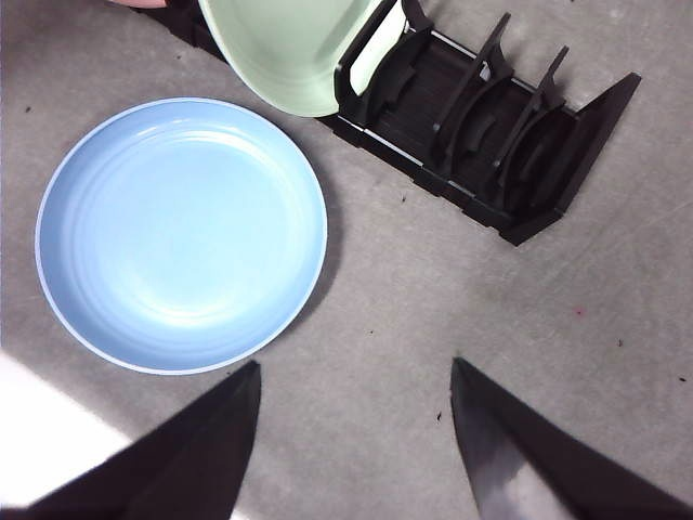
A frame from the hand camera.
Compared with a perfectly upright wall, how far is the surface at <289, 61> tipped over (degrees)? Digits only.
40
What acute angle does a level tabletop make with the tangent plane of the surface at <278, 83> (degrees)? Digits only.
53
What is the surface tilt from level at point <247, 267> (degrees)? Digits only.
3
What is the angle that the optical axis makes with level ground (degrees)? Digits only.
78
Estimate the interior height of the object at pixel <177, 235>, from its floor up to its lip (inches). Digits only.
0.9
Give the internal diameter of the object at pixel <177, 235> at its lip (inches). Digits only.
7.5
